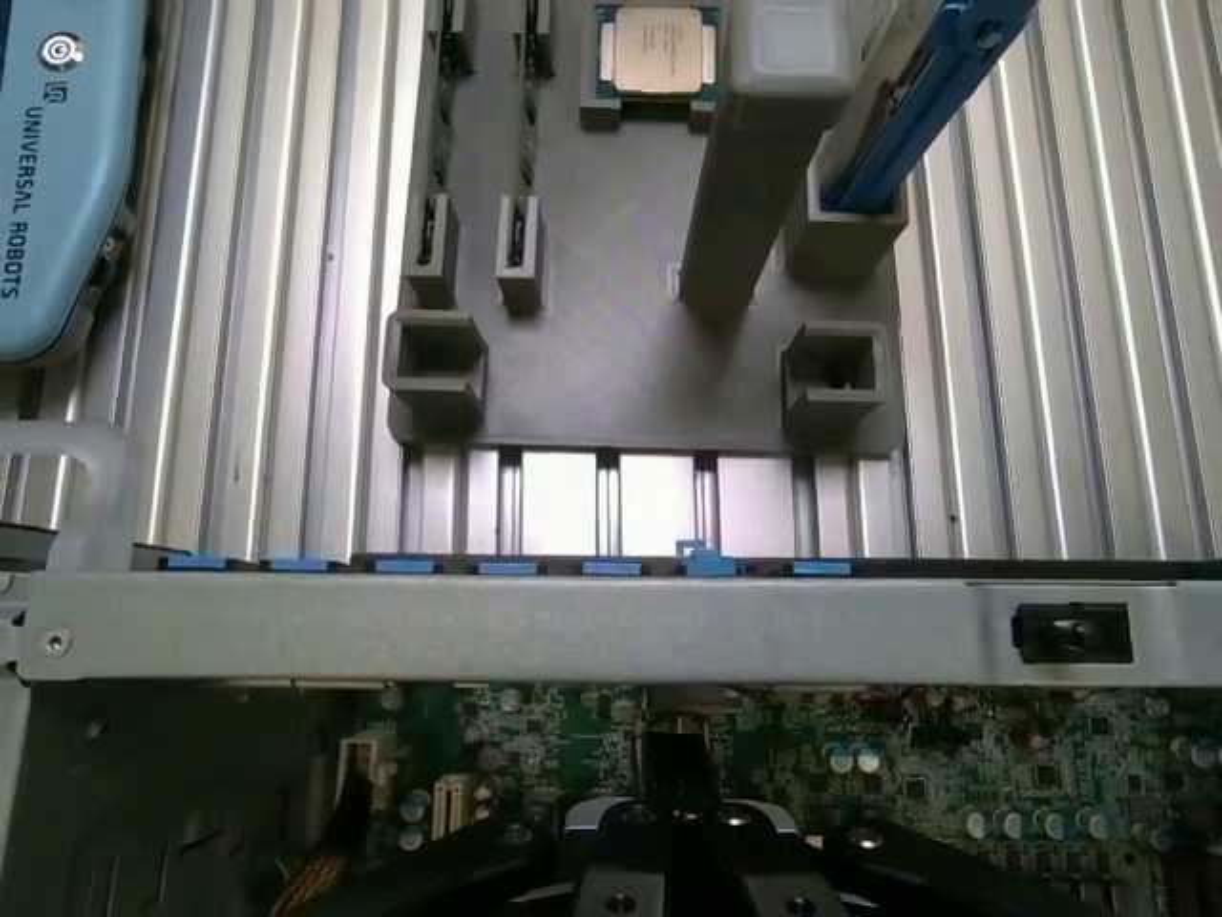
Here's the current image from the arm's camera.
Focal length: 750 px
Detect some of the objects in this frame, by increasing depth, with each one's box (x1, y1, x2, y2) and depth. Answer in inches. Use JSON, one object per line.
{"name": "blue plastic part", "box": [166, 554, 229, 571], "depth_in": 5.6}
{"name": "gray rectangular post", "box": [680, 0, 859, 323], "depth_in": 6.9}
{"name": "blue plastic part", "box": [825, 0, 1037, 214], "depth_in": 7.8}
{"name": "green circuit board", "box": [363, 684, 1222, 915], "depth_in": 10.1}
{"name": "blue plastic part", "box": [0, 0, 147, 363], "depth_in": 11.4}
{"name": "CPU processor chip", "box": [603, 8, 716, 96], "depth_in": 12.6}

